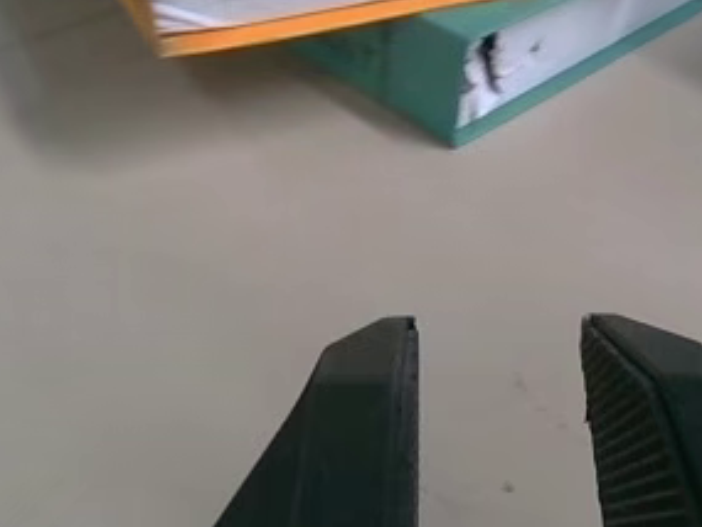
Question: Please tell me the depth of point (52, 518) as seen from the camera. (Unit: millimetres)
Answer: Roughly 162 millimetres

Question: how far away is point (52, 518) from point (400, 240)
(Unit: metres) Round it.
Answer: Roughly 0.10 metres

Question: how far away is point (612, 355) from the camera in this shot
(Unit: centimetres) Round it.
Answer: Roughly 9 centimetres

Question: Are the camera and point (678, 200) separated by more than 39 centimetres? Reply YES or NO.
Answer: NO

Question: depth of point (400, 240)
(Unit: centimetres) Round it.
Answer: Roughly 22 centimetres

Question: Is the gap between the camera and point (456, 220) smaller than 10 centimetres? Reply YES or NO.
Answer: NO

